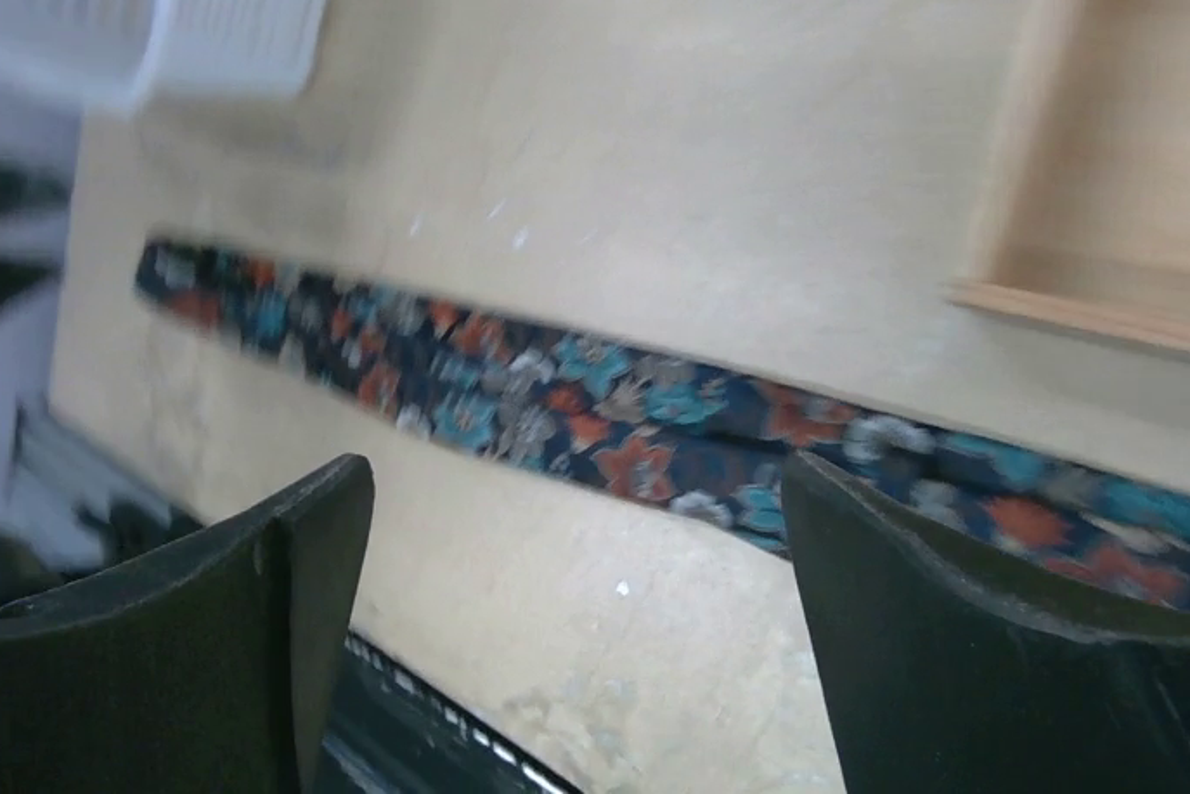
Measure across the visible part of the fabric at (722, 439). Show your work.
Real span ~ 6.0 cm
Edges: (701, 520), (740, 373)
Apparent span = sqrt((740 - 701)**2 + (520 - 373)**2) = 152 px
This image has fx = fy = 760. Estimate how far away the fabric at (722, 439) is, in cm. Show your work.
Depth = focal length * real span / apparent span = 760 * 6.0 / 152 = 30.0 cm
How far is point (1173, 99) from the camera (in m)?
0.215
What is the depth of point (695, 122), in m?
0.304
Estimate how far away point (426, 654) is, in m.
0.391
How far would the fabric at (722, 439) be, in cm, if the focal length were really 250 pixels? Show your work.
Depth = focal length * real span / apparent span = 250 * 6.0 / 152 = 9.9 cm
